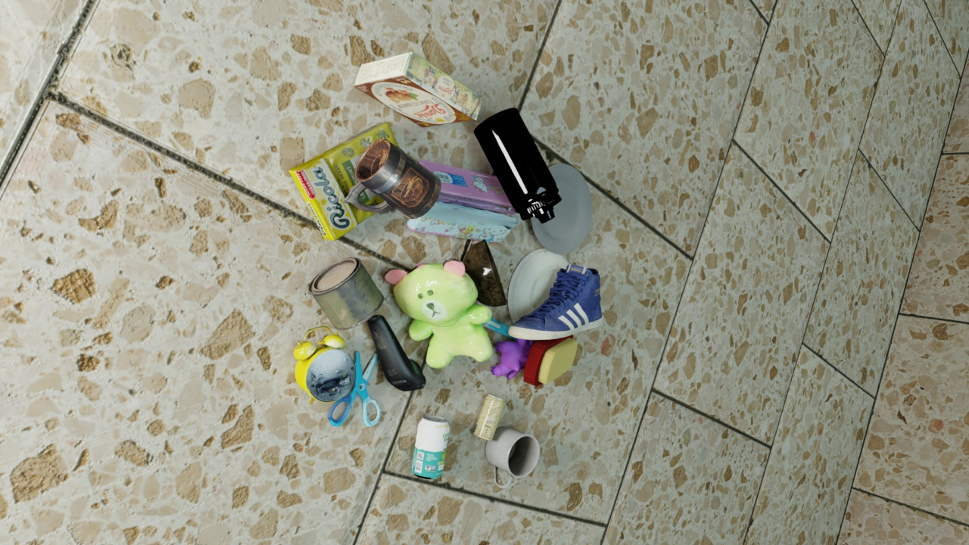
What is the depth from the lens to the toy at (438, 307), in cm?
116.8
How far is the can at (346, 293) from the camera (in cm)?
105.3
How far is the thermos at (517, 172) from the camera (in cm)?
120.4
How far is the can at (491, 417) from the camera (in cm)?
130.3
